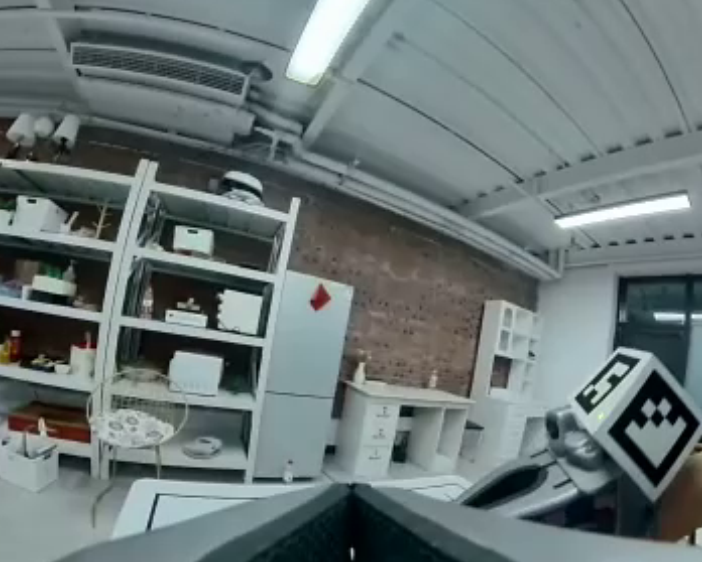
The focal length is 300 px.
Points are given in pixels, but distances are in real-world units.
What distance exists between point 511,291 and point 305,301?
3.075 metres

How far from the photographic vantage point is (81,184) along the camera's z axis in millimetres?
1612

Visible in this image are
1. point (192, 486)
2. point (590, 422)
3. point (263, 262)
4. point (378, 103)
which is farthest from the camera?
point (263, 262)

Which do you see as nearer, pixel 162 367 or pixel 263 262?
pixel 162 367

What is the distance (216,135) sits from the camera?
2299 mm

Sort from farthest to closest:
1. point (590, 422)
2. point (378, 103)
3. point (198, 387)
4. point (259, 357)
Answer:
1. point (378, 103)
2. point (259, 357)
3. point (198, 387)
4. point (590, 422)

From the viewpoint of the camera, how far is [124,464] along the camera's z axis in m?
1.513

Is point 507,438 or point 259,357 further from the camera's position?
point 507,438

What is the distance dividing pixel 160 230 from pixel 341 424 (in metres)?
2.251

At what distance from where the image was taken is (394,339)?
3017 mm

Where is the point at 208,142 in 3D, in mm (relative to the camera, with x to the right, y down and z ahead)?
(-1145, -1179, 2342)

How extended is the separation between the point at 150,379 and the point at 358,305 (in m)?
1.863

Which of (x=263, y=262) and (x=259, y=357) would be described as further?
(x=263, y=262)

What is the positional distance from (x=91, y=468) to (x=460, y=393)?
358.1 cm

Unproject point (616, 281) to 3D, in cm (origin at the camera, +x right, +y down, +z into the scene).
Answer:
(340.3, -13.9, 326.3)

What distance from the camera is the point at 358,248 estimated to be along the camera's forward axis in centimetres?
293.6

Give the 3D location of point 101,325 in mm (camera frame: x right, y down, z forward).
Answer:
(-1442, 202, 1459)

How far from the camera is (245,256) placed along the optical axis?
2454 mm

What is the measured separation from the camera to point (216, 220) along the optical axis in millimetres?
2218

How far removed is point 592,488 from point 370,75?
93.31 inches

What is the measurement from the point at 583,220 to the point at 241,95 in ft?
9.363

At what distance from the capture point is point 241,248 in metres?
2.450

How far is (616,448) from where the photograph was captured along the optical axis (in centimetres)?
12.1
